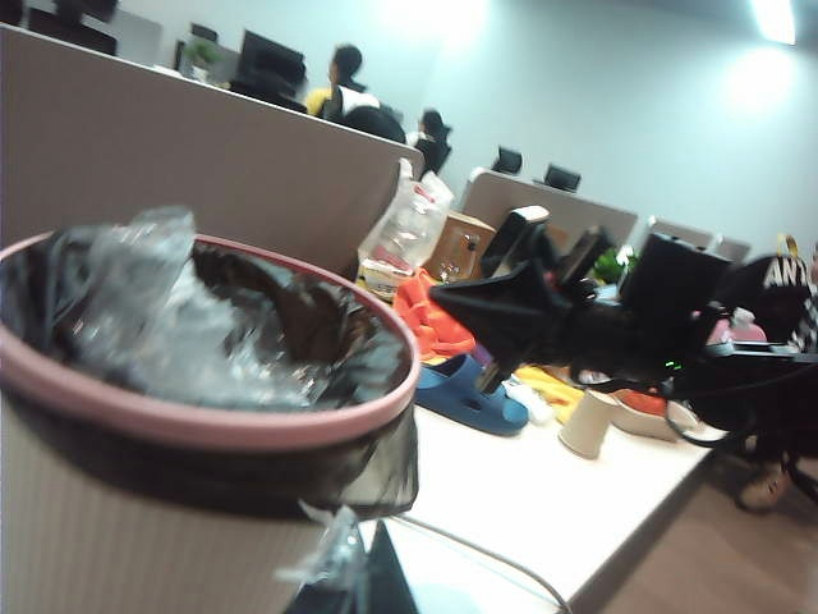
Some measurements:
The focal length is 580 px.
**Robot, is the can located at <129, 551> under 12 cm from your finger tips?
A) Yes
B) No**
B

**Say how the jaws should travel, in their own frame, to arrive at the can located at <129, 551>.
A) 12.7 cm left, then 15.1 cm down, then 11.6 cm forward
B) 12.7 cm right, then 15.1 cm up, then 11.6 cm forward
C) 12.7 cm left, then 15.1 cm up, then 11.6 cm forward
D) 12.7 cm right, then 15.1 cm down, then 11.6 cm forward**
A

